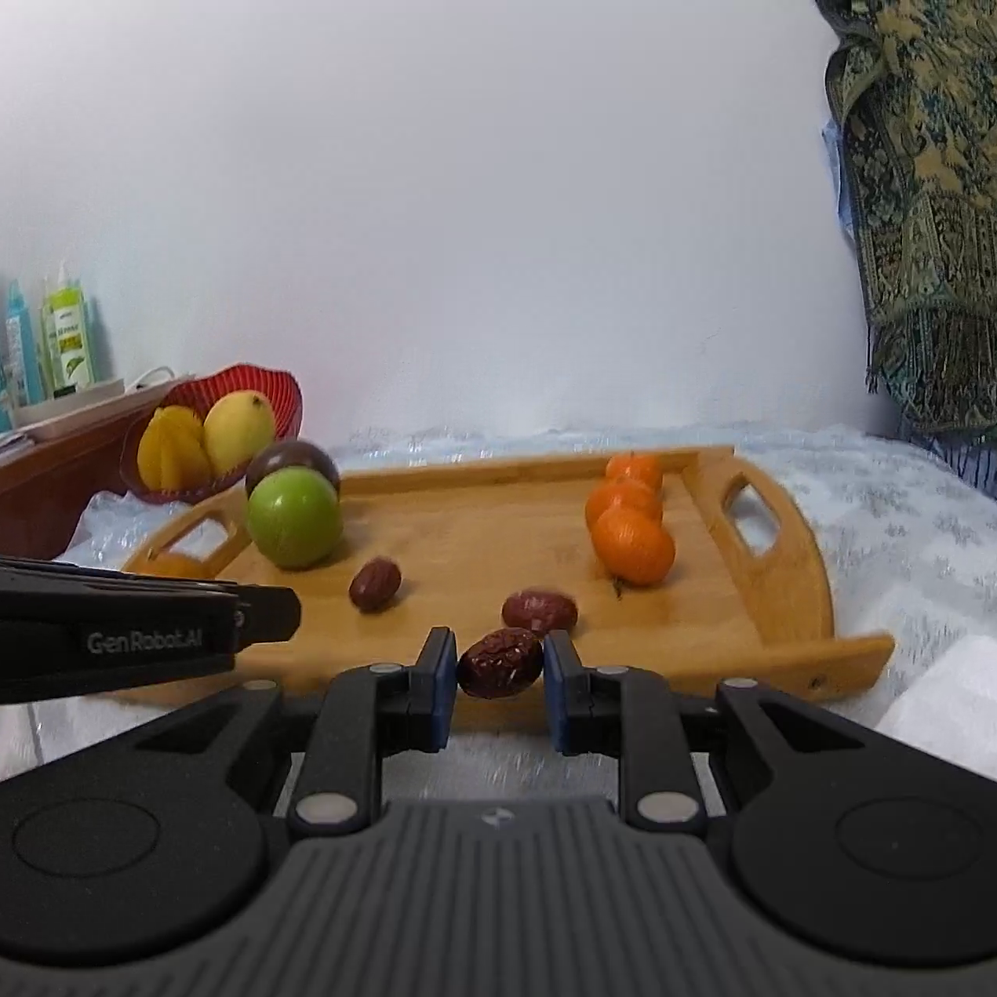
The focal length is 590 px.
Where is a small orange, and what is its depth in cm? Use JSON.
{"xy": [634, 547], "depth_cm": 26.3}
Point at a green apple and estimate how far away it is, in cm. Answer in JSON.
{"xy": [295, 511], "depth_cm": 31.9}
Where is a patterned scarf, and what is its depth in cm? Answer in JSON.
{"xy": [922, 111], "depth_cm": 44.0}
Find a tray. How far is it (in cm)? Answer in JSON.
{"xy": [478, 533], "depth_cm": 36.1}
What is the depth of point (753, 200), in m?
0.619
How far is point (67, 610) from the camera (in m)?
0.082
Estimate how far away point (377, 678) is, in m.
0.095
